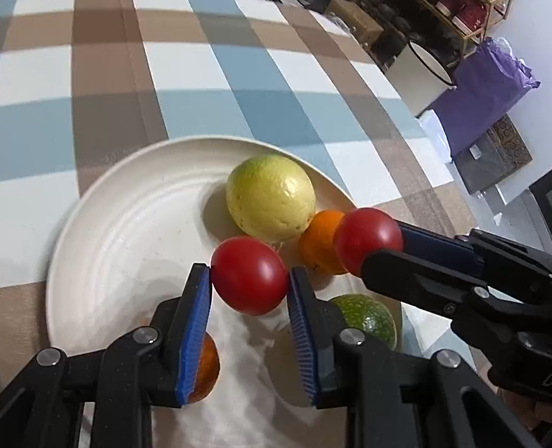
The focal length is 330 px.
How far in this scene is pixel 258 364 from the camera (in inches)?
6.47

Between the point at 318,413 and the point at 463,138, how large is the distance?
4.506 feet

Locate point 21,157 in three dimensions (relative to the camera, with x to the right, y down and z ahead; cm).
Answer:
(-15.3, -3.6, 14.9)

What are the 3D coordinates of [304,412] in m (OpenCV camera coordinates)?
(0.018, 0.107, 0.162)

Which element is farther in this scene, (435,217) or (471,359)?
(435,217)

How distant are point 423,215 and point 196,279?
0.833ft

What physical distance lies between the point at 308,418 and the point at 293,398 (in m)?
0.02

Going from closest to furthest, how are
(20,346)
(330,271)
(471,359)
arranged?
(20,346)
(330,271)
(471,359)

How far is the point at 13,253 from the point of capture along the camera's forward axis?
0.13 m

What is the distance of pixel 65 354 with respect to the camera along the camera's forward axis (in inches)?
2.63

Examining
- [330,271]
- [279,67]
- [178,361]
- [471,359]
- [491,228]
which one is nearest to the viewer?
[178,361]

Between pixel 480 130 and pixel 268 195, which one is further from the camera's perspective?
pixel 480 130

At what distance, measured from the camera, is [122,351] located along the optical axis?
0.07 metres

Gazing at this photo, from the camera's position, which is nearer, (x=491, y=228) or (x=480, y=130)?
(x=480, y=130)

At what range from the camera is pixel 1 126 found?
14.7 centimetres

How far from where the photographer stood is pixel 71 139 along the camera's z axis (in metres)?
0.17

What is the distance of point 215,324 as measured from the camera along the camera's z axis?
6.43 inches

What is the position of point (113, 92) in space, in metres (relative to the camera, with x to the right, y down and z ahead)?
(-0.116, -0.093, 0.198)

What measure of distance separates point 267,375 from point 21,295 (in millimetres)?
135

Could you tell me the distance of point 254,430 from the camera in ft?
0.48

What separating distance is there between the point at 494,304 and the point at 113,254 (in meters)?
0.17

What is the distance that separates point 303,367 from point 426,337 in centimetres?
19.0

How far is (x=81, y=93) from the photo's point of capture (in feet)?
0.61
